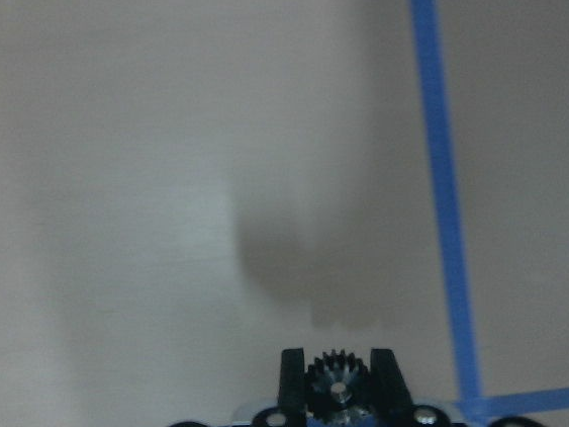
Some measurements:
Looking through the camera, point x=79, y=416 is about 0.210 m away.
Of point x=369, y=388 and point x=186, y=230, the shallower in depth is point x=369, y=388.
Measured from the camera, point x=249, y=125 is 0.188 m away.
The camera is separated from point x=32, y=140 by 0.191 m.
